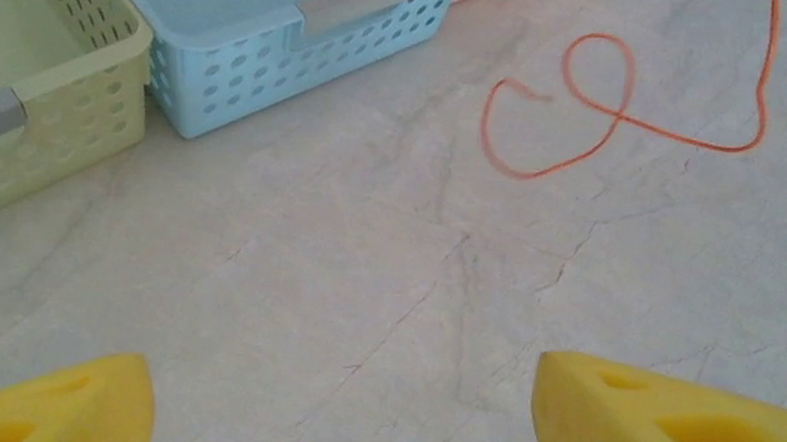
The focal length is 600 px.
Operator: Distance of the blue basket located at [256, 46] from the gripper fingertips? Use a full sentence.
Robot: The blue basket located at [256, 46] sits 21.9 centimetres from the gripper's fingertips.
